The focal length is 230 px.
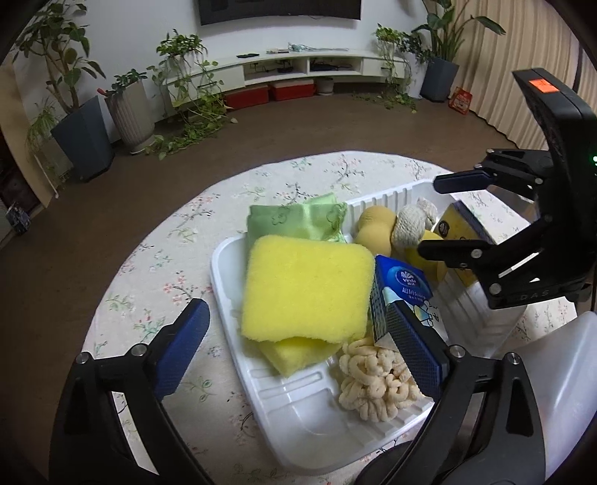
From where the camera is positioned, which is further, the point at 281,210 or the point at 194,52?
the point at 194,52

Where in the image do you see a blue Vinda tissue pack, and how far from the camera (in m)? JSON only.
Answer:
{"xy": [405, 287], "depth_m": 0.147}

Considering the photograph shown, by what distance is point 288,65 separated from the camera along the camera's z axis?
150.4cm

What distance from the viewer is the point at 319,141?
4.008 ft

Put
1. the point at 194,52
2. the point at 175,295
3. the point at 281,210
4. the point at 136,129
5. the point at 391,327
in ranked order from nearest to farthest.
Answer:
the point at 391,327
the point at 281,210
the point at 175,295
the point at 194,52
the point at 136,129

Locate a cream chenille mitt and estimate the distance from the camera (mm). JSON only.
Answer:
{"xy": [373, 381], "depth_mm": 122}

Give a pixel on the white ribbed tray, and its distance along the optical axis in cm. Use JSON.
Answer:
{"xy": [224, 284], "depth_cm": 17.1}

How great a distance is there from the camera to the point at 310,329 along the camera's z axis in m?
0.110

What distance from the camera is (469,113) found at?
1895 mm

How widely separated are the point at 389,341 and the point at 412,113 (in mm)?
2064

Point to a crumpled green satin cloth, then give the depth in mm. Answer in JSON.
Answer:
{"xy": [298, 218], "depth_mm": 167}

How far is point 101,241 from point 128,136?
768mm

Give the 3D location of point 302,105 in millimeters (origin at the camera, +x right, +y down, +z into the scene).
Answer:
(39, -1019, 1550)

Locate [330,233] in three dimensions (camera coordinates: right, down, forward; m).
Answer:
(0.025, -0.004, 0.172)

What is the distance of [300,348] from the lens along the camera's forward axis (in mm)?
125

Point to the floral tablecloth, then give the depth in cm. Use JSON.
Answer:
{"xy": [179, 239], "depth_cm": 23.1}

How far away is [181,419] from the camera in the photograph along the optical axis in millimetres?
124

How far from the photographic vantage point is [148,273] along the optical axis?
20.5 cm

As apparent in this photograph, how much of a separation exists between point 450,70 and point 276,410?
2.867m

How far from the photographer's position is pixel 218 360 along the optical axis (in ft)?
0.521

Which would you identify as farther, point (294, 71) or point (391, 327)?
point (294, 71)

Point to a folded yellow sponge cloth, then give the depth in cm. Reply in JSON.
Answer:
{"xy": [304, 289], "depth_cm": 11.3}

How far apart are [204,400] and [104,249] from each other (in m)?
1.075
